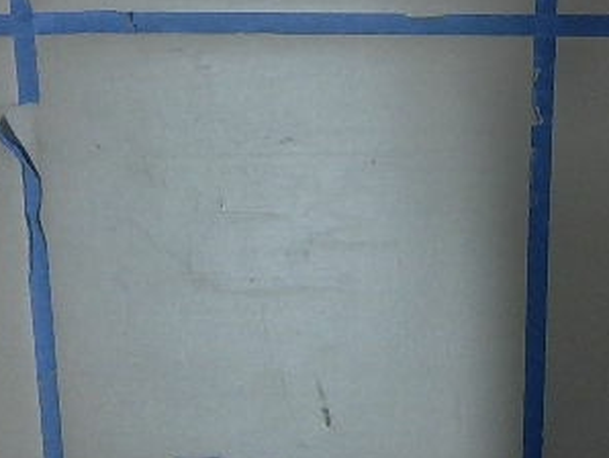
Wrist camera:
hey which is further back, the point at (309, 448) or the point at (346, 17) point at (309, 448)
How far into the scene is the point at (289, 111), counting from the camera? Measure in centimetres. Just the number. 44.6
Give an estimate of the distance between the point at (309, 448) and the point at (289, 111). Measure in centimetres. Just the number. 17.3
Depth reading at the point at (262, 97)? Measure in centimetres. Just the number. 44.6
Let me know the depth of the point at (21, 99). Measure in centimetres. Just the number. 46.3
